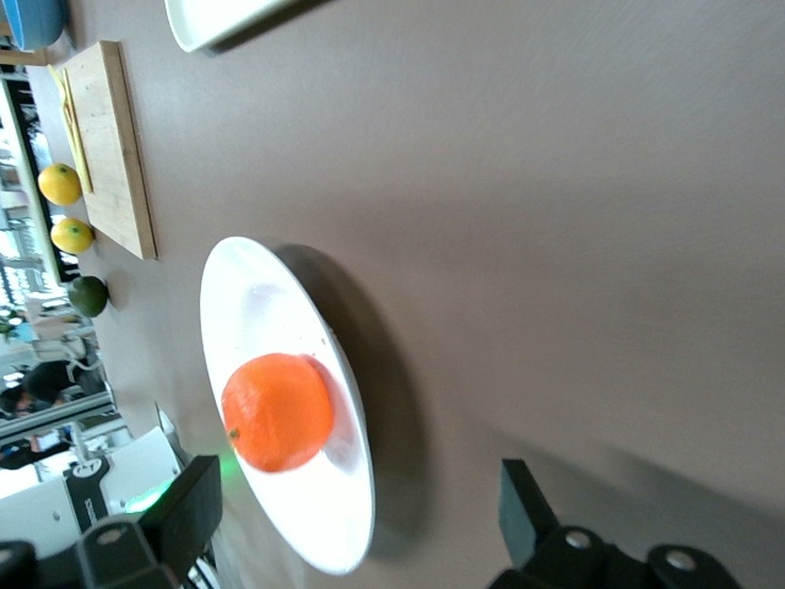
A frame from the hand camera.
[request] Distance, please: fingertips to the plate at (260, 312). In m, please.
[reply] 0.191 meters.
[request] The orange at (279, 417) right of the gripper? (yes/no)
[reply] No.
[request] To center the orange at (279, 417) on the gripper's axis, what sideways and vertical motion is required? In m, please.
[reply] 0.054 meters to the left, then 0.021 meters down.
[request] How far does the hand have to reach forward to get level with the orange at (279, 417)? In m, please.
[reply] 0.104 meters.
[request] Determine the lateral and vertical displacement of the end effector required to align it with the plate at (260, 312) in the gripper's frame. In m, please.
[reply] 0.081 meters to the left, then 0.029 meters up.
